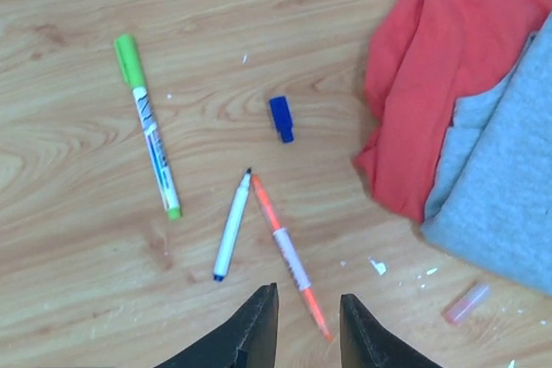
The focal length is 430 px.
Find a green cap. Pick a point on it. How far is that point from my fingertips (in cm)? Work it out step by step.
Where the fingertips would meet: at (306, 296), depth ≈ 14.9 cm
Green cap: at (126, 51), depth ≈ 31.0 cm
Ahead = object depth − fingertip depth = 31.0 − 14.9 = 16.1 cm
Right of the fingertips ≈ -13.3 cm
Down from the fingertips ≈ -15.9 cm
Straight-line distance = √(ahead² + right² + down²) = √(16.1² + (-13.3)² + (-15.9)²) = 26.2 cm
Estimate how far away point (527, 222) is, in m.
0.302
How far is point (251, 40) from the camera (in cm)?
32.6
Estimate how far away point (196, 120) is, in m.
0.323
